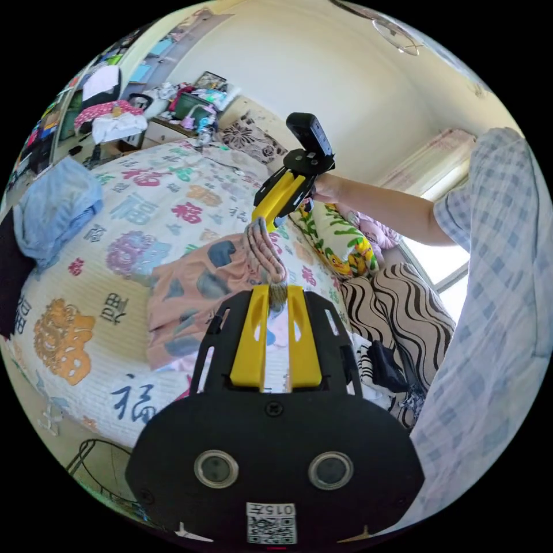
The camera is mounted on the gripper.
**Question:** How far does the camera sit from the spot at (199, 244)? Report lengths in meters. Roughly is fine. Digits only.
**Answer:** 0.43

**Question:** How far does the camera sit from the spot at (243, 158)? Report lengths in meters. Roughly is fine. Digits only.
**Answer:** 1.02

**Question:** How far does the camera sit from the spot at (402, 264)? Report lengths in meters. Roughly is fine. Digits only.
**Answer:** 0.83

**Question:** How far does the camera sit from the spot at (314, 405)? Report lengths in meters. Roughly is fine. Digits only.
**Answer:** 0.05

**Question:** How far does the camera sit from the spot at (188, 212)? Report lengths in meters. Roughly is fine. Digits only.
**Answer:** 0.46

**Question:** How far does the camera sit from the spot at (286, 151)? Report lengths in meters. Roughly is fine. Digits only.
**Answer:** 1.21

